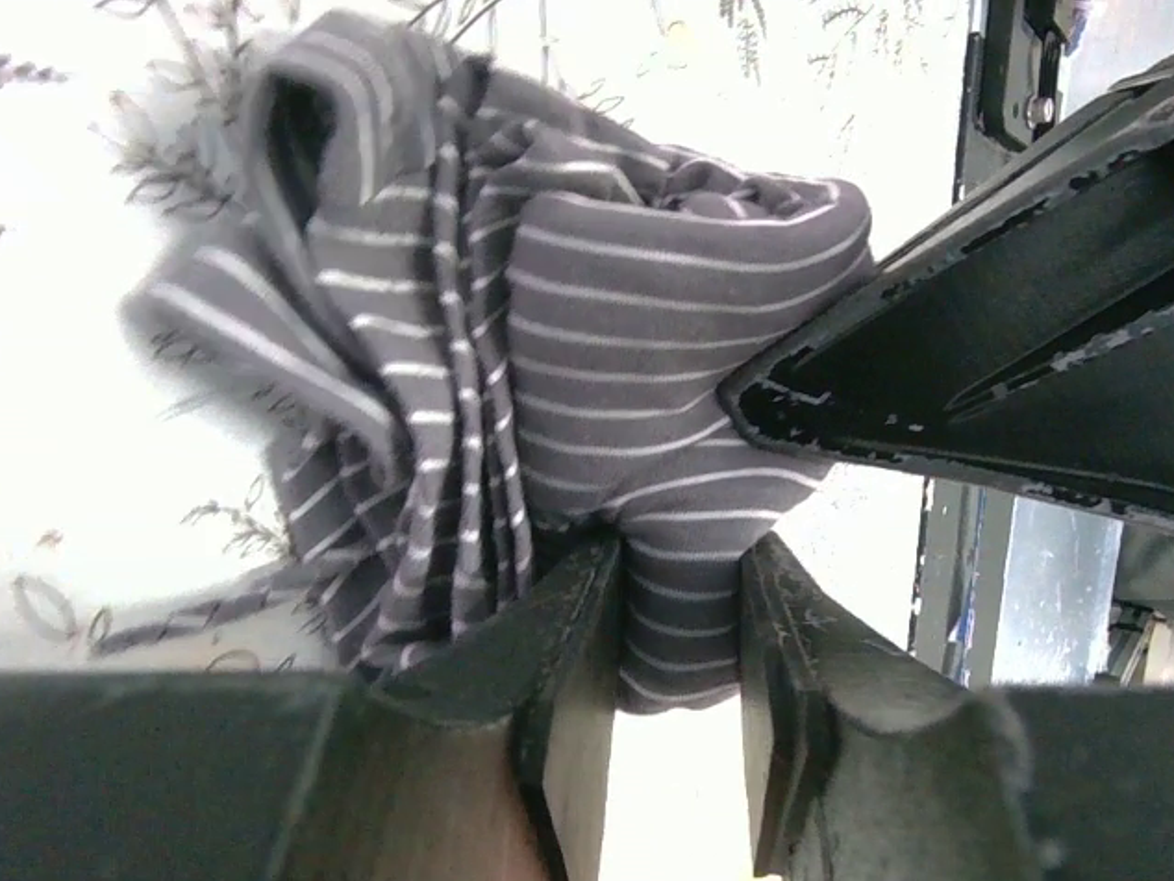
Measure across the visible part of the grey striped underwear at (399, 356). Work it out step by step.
True size ≈ 9.5 cm
Endpoints: (164, 274), (802, 497)
Size in the image = √((802 - 164)² + (497 - 274)²) = 676 px
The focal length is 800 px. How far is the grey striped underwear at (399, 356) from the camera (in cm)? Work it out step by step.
Distance = focal length × true size / size in the image = 800 × 9.5 / 676 = 11.2 cm
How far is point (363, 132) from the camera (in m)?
0.094
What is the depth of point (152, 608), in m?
0.101
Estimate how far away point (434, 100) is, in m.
0.104
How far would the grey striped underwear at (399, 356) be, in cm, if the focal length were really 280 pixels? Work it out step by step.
Distance = focal length × true size / size in the image = 280 × 9.5 / 676 = 3.9 cm
